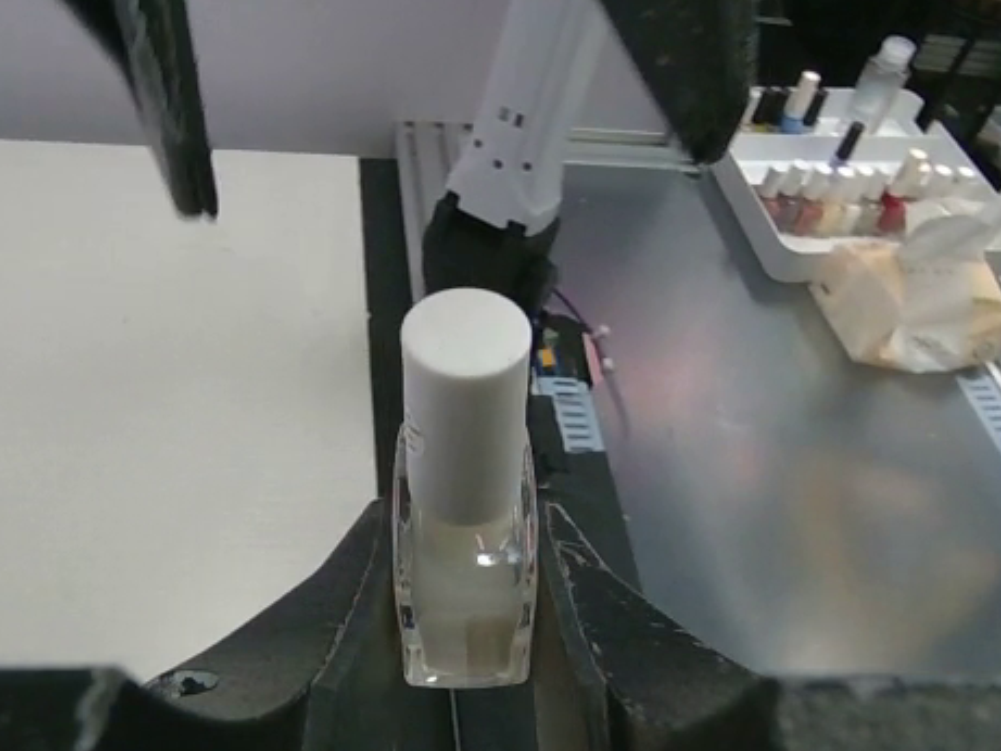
The distance from the small bottle at (x=793, y=116) to the white tray at (x=789, y=257) is 8 in.
The depth of the cap at (x=465, y=339) is 4 in.
In the comparison between the white tray and the small bottle at (x=793, y=116), the closer to the camera is the white tray.
